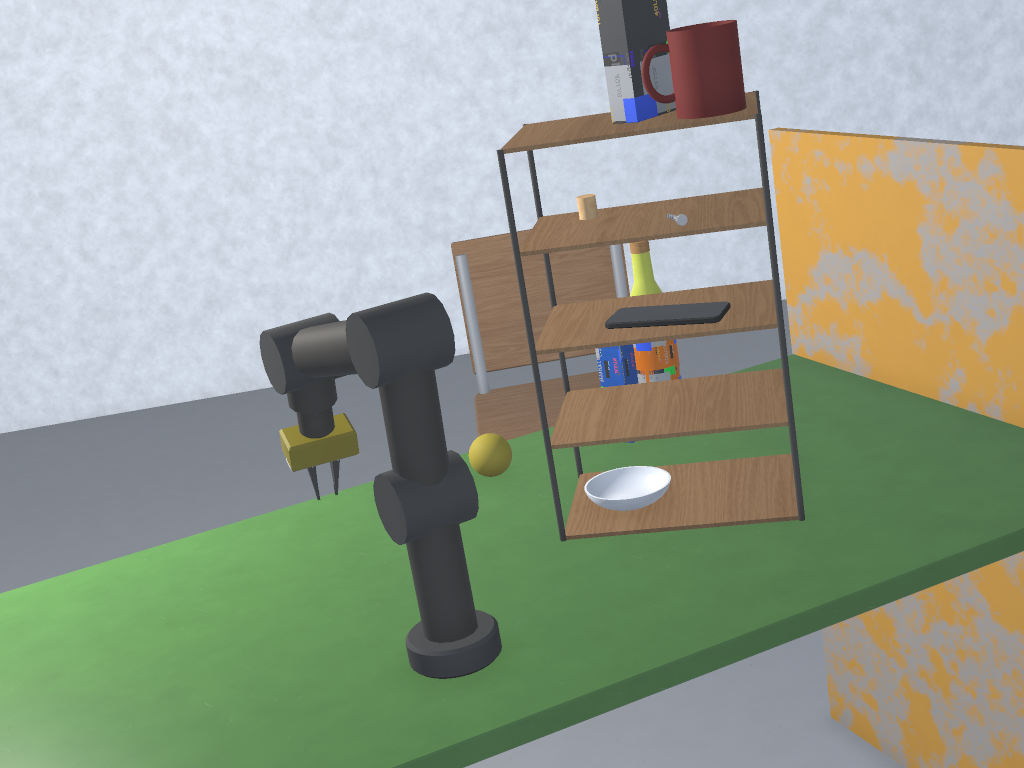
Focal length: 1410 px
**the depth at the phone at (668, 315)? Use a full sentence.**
From the lens, the phone at (668, 315) is about 1.84 meters away.

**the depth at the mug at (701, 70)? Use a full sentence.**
From the lens, the mug at (701, 70) is about 1.70 meters away.

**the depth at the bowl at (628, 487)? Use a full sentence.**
From the lens, the bowl at (628, 487) is about 1.99 meters away.

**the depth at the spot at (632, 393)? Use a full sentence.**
From the lens, the spot at (632, 393) is about 2.00 meters away.

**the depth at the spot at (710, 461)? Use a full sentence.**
From the lens, the spot at (710, 461) is about 2.06 meters away.

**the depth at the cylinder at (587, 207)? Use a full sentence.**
From the lens, the cylinder at (587, 207) is about 1.90 meters away.

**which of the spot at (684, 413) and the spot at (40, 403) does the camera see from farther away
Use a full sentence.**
Of the spot at (684, 413) and the spot at (40, 403), the more remote from the camera is the spot at (40, 403).

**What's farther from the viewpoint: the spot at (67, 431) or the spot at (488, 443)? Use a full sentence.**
Of the spot at (67, 431) and the spot at (488, 443), the more remote from the camera is the spot at (67, 431).

